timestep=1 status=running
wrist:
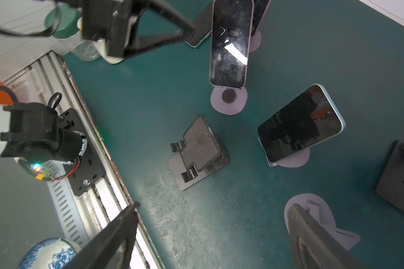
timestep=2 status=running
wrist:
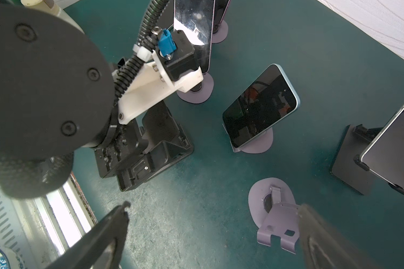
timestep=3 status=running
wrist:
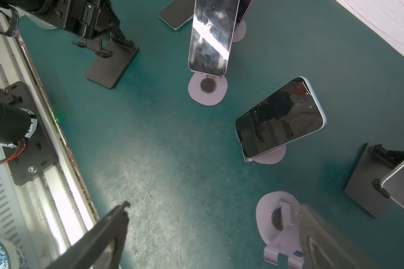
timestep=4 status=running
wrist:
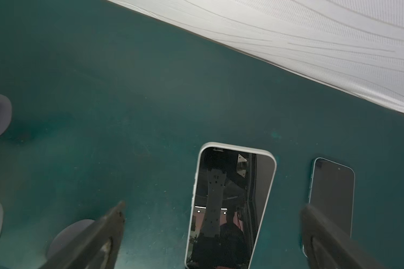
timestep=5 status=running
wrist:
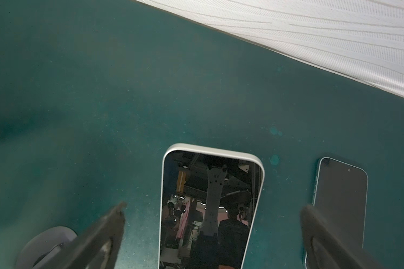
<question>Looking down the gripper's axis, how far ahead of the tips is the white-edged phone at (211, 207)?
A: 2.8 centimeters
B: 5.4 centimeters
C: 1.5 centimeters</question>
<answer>A</answer>
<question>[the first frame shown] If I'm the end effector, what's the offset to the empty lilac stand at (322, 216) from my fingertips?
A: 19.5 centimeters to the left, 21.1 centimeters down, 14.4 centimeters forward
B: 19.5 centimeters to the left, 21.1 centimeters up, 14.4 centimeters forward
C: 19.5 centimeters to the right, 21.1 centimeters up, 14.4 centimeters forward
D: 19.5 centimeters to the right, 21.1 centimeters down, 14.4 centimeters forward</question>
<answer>D</answer>
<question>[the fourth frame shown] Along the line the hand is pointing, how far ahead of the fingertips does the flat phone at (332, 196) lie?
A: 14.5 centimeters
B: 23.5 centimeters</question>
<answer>A</answer>
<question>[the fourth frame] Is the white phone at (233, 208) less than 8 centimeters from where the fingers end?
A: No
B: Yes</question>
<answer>A</answer>
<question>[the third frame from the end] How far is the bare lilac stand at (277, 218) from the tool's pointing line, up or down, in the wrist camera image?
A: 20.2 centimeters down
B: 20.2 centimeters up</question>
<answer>A</answer>
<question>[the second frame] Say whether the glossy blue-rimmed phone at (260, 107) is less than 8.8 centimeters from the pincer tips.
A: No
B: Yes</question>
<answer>A</answer>
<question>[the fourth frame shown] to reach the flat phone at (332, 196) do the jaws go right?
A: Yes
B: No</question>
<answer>A</answer>
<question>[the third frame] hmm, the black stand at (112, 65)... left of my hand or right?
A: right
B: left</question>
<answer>B</answer>
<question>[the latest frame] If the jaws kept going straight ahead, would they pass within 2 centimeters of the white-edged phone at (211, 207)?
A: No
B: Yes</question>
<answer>A</answer>
